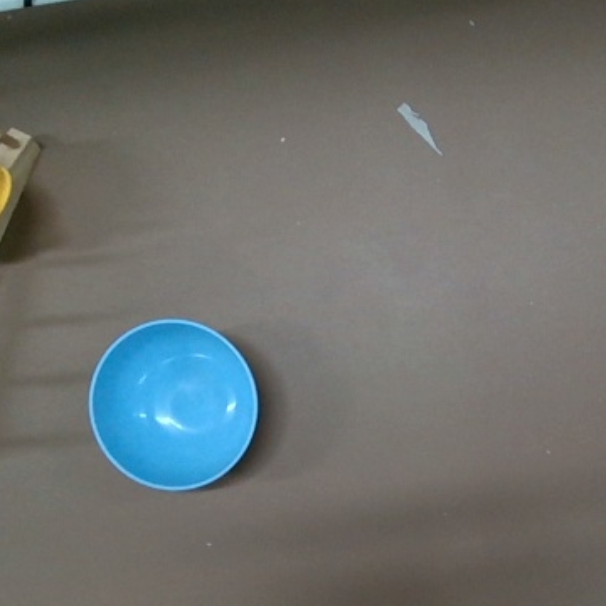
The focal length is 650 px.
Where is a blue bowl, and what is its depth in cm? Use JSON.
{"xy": [174, 394], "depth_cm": 54.9}
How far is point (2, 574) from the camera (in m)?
0.574
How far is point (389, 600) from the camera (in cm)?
56.0
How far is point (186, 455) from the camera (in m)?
0.544
